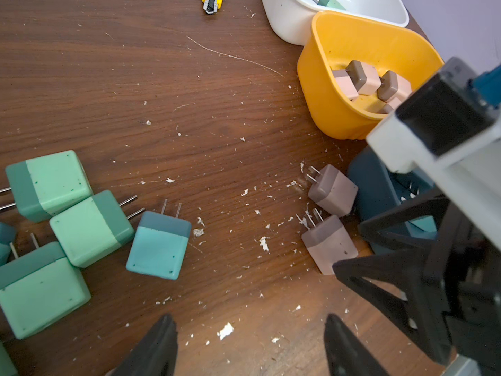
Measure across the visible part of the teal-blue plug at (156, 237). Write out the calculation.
True span ≈ 4.1 cm
Endpoints: (136, 231), (186, 246)
Apparent span = √((186 - 136)² + (246 - 231)²) = 52 px
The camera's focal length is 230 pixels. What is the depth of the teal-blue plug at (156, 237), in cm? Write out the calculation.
Depth = focal length · true span / apparent span = 230 · 4.1 / 52 = 18.1 cm
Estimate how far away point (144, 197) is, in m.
0.223
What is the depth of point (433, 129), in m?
0.111
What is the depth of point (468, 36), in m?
0.506
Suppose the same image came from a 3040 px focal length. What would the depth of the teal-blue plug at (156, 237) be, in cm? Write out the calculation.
Depth = focal length · true span / apparent span = 3040 · 4.1 / 52 = 239.7 cm
